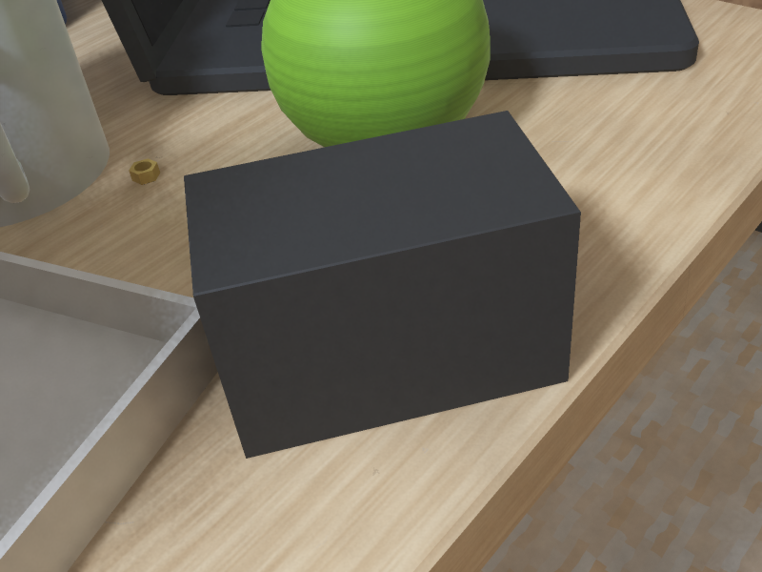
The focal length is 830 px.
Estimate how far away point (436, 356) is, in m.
0.21
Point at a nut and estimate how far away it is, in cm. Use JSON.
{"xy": [144, 172], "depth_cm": 31.7}
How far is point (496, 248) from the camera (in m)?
0.19
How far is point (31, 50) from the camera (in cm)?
28.5
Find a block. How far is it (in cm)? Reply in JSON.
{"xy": [383, 279], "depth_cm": 18.7}
